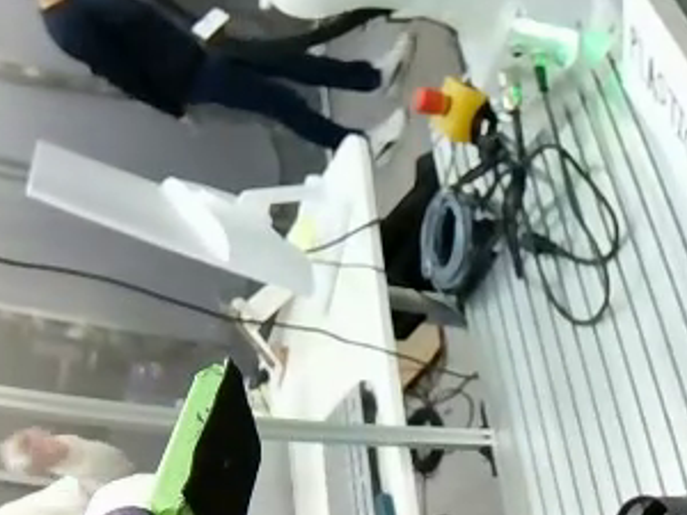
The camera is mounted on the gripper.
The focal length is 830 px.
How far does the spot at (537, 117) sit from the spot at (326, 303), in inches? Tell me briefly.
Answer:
16.8 inches
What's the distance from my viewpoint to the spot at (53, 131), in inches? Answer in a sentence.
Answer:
It's about 148.2 inches away.
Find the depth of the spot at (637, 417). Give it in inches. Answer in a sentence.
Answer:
The depth is 30.1 inches.
